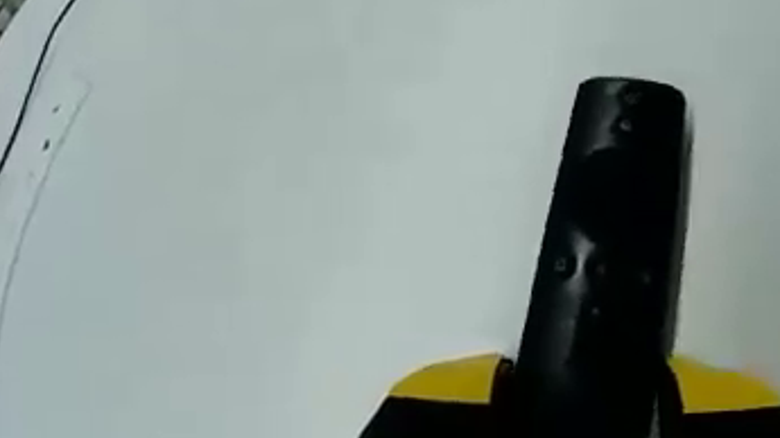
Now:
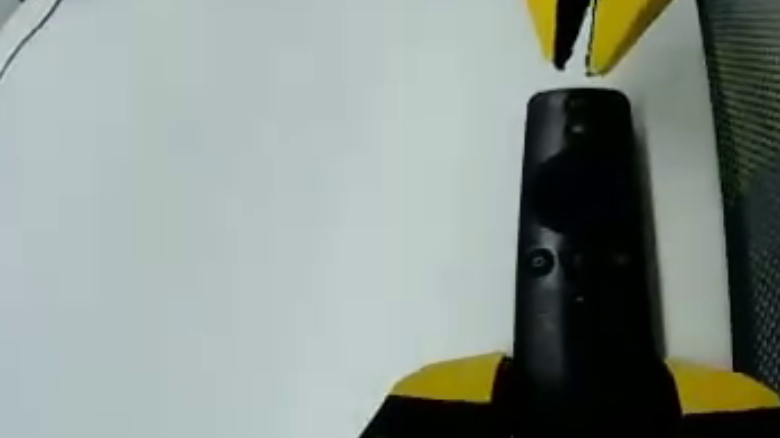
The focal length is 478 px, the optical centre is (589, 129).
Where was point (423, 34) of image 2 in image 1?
out of view
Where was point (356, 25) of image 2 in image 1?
[752, 42]
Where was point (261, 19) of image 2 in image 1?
out of view
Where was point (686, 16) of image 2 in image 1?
out of view
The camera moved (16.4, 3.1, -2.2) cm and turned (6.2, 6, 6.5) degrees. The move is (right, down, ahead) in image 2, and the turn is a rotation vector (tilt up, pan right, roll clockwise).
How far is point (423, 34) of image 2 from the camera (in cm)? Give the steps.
Same point in image 1: out of view, so can't triangulate
Depth: about 21.4 cm
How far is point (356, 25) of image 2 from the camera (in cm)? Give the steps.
Same point in image 1: (752, 42)
Lens distortion: too large to triangulate
Depth: about 22.0 cm
